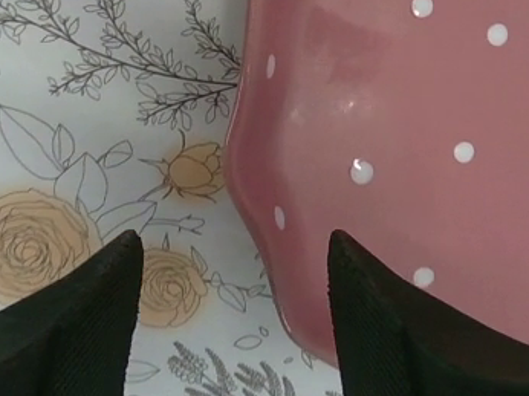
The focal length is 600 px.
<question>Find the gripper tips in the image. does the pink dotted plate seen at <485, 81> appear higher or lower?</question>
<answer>In the image, the pink dotted plate seen at <485, 81> appears higher than the gripper tips.</answer>
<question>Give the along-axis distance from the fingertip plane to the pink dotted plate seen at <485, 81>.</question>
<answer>About 5.1 centimeters along the axis.</answer>
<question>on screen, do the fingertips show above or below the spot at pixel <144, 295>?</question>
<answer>The fingertips appear above the spot at pixel <144, 295> in the photo.</answer>
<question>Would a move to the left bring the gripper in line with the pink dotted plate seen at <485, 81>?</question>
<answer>no</answer>
